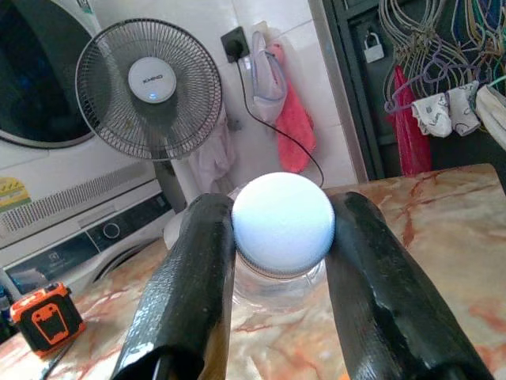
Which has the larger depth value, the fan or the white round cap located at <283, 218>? The fan.
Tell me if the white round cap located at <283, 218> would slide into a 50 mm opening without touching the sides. Yes.
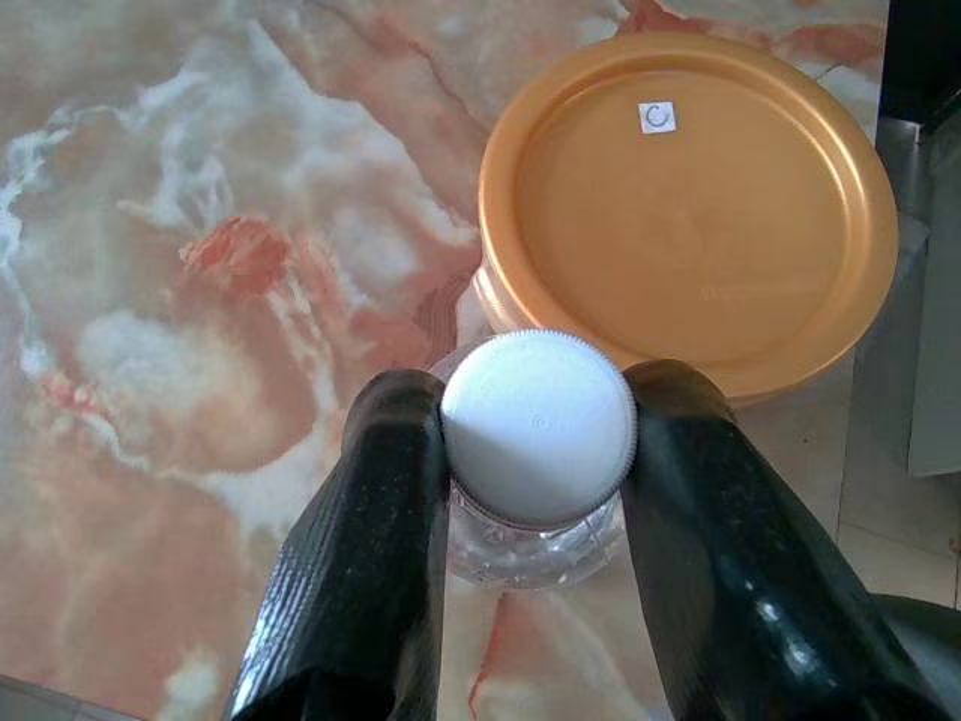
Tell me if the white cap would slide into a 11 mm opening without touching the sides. No.
